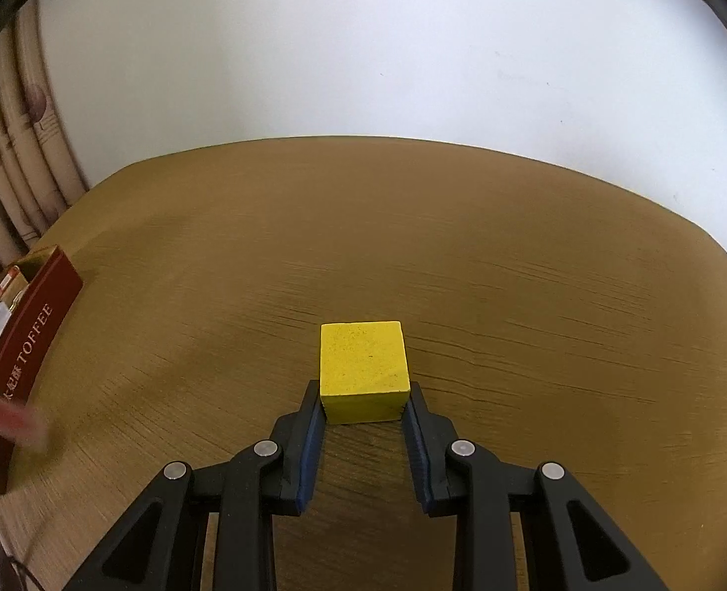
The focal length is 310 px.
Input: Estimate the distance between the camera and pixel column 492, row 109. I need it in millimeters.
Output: Depth: 305mm.
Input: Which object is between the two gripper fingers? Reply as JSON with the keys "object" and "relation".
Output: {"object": "yellow block", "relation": "between the gripper fingers"}
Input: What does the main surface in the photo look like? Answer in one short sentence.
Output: It is a brown tabletop with a slightly creased, wood-like surface.
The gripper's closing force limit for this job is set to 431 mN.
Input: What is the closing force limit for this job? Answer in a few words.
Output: 431 mN
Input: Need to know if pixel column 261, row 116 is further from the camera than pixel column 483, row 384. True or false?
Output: True.
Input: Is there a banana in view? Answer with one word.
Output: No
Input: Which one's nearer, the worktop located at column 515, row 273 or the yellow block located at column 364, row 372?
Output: The yellow block is in front.
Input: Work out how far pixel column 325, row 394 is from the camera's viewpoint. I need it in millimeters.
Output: 102mm or so.
